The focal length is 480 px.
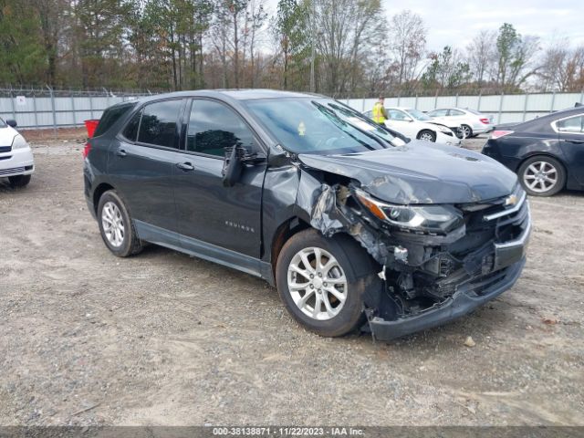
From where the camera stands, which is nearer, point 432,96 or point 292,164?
point 292,164

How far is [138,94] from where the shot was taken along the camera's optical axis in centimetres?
3591

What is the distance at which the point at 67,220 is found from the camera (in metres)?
7.32

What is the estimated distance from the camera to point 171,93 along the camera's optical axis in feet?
16.5

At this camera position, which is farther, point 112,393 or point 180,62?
point 180,62

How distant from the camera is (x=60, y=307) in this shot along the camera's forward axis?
4.20m

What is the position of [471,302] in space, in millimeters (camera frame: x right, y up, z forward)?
(1195, -556, 3207)

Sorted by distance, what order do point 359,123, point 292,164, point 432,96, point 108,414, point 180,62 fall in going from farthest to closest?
1. point 180,62
2. point 432,96
3. point 359,123
4. point 292,164
5. point 108,414

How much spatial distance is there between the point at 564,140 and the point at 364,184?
635cm

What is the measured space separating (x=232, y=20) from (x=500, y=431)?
47.6m

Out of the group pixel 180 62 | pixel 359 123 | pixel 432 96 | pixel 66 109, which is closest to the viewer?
pixel 359 123

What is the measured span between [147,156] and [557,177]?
6848mm

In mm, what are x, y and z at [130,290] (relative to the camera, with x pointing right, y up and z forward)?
(-1537, -684, 4594)

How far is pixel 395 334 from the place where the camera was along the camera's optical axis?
3.12 meters

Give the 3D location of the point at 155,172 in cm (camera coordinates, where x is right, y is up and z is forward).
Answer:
(-134, 45, 472)

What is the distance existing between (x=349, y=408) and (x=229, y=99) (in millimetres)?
2748

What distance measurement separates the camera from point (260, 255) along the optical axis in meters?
3.90

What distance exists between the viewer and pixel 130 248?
5.38 meters

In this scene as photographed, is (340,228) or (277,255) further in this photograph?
(277,255)

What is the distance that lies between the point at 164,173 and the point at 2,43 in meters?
33.9

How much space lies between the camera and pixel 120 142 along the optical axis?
5.22 meters

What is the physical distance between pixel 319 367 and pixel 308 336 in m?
0.42

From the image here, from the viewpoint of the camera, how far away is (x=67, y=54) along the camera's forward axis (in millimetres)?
36969
